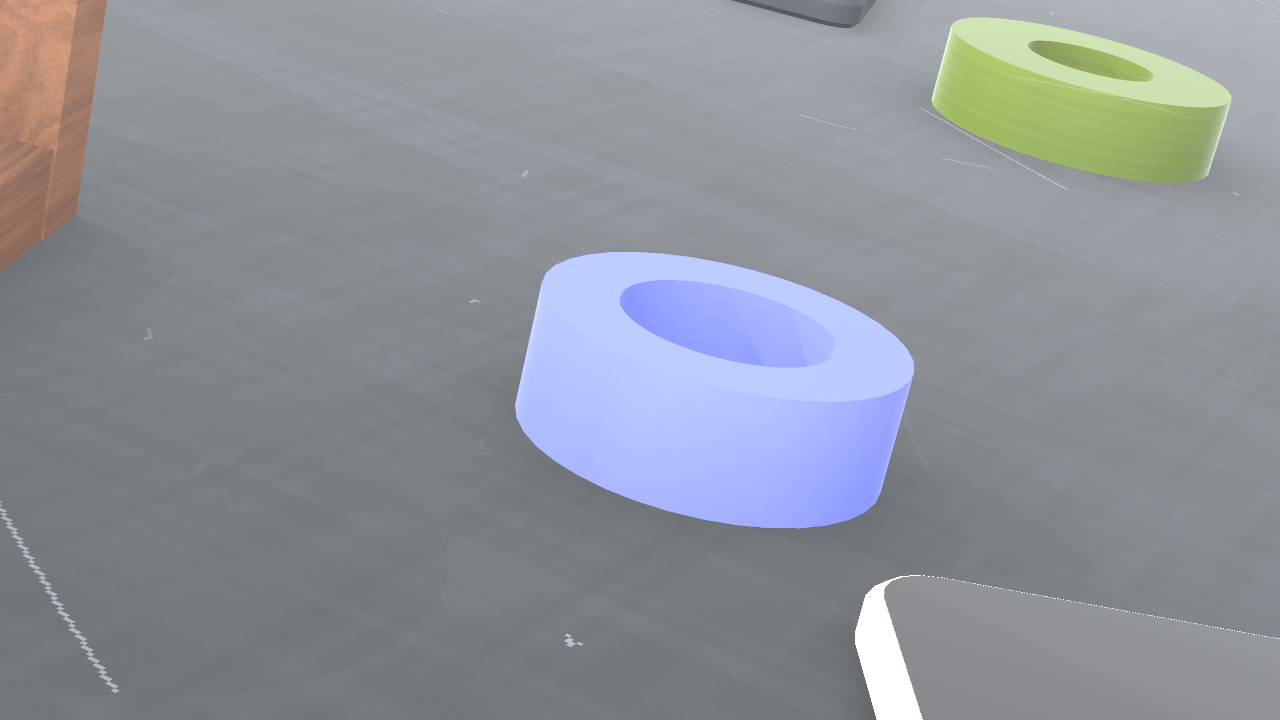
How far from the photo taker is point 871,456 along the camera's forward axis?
33.1cm

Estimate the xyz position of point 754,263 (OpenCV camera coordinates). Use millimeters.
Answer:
(21, -18, 435)

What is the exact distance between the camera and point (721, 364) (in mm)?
324

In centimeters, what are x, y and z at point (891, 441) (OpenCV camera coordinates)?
(3.5, 1.1, 33.7)

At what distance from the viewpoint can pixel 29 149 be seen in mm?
359

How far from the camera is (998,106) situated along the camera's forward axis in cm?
56.4

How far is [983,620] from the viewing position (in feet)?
0.957

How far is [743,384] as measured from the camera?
1.046ft

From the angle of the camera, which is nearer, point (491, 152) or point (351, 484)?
point (351, 484)

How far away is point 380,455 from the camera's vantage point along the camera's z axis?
31.9 centimetres

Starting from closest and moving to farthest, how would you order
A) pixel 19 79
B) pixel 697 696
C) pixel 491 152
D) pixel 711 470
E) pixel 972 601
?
pixel 697 696 < pixel 972 601 < pixel 711 470 < pixel 19 79 < pixel 491 152

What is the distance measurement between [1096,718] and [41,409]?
139 millimetres

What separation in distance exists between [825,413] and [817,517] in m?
0.016

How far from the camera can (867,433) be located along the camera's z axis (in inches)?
12.89

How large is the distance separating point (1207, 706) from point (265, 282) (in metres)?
0.162

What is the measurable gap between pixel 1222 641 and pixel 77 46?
0.187m

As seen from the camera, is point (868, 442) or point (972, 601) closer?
point (972, 601)

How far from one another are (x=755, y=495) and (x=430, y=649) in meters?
0.066

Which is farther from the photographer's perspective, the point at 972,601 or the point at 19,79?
the point at 19,79

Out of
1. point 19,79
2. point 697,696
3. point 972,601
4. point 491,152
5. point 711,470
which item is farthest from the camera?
point 491,152

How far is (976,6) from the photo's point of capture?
72.9cm

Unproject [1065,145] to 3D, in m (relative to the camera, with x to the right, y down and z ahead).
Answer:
(0.099, -0.050, 0.558)

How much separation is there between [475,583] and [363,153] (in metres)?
0.172
